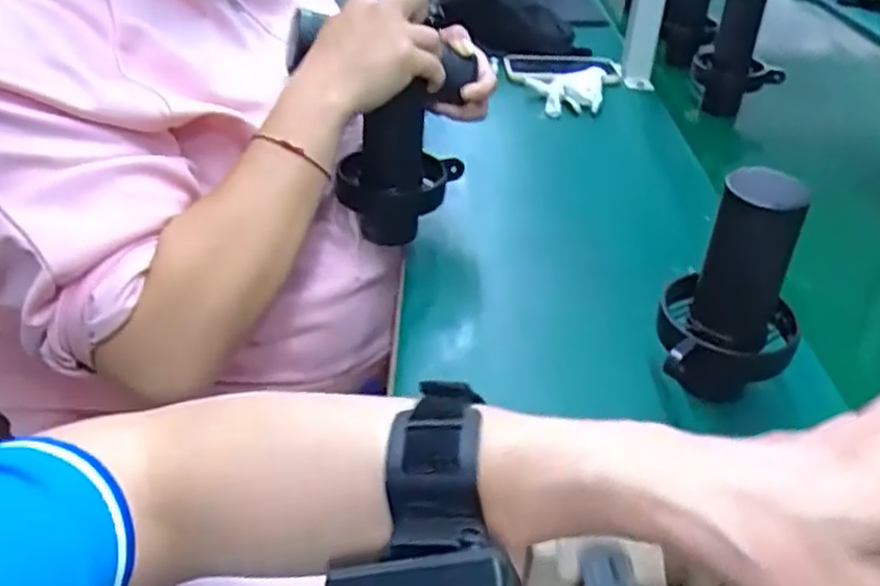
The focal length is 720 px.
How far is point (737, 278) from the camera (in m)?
0.445
